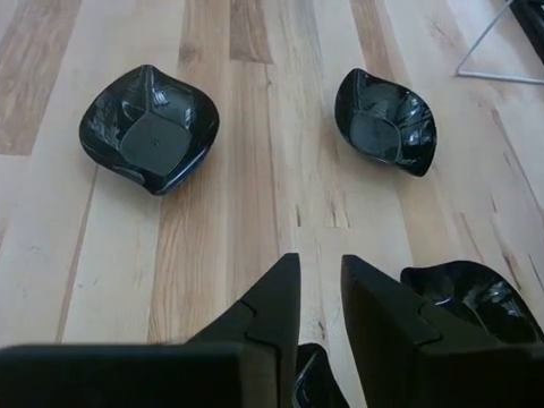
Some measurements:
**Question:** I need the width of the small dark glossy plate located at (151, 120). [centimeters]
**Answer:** Best guess: 8.3cm.

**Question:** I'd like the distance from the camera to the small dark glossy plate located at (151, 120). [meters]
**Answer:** That's 0.263m.

